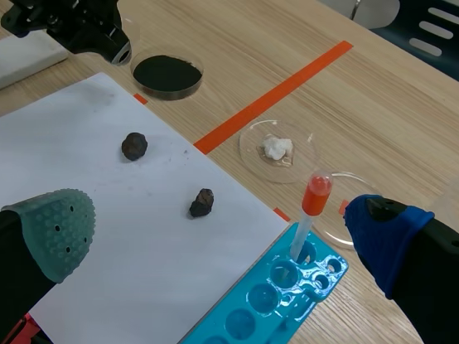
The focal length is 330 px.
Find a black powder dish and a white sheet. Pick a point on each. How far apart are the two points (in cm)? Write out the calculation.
Black powder dish: at (167, 75), depth ≈ 40.7 cm
White sheet: at (158, 267), depth ≈ 28.3 cm
Gap across the image ≈ 21.7 cm
Depth gap = 40.7 - 28.3 = 12.4 cm
Distance = sqrt(gap across the image^2 + depth gap^2) = sqrt(21.7^2 + 12.4^2) = 25.0 cm
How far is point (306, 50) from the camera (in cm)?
48.2
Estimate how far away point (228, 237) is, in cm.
30.8
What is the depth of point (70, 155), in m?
0.328
